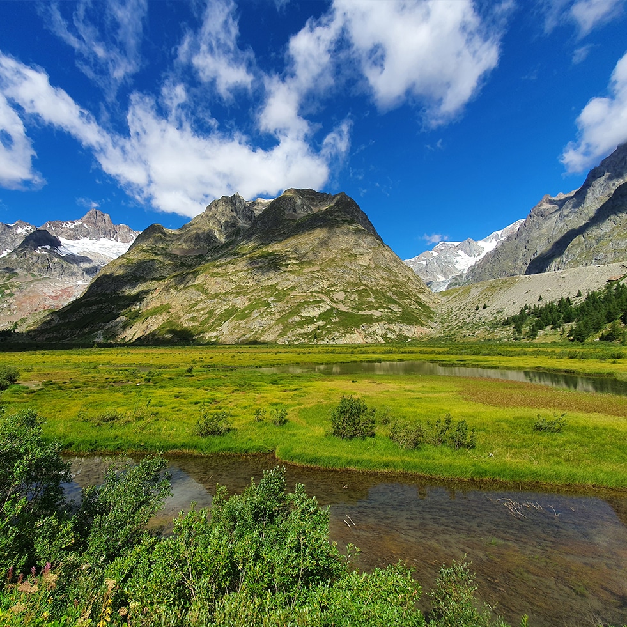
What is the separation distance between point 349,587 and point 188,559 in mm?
4711

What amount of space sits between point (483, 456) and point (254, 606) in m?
23.3

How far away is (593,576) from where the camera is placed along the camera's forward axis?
13.1 metres

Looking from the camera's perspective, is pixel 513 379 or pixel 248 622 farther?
pixel 513 379

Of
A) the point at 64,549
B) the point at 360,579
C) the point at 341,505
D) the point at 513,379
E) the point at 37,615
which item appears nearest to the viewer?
the point at 37,615

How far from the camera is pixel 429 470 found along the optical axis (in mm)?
23703

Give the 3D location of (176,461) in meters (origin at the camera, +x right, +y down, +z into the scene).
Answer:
(-11.75, 12.63, 26.84)

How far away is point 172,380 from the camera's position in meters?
68.8

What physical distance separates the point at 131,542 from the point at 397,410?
1267 inches

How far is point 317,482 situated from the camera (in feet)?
73.7

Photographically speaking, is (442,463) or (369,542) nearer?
(369,542)

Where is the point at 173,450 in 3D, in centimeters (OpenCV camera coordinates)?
(-1282, 1253, 2875)

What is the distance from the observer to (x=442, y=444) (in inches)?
1093

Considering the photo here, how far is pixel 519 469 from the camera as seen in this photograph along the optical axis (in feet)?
74.8

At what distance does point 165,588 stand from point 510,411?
3989cm

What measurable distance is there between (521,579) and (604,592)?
9.35 feet

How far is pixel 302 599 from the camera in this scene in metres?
8.36

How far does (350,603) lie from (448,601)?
17.3 feet

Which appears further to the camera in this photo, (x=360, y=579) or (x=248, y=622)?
(x=360, y=579)

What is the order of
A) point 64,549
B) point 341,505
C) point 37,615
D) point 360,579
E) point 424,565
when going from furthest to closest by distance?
point 341,505, point 424,565, point 64,549, point 360,579, point 37,615

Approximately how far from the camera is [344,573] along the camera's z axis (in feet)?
32.8

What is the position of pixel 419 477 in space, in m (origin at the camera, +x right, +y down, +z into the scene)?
(7.87, 12.18, 23.28)

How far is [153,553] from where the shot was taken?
973 cm
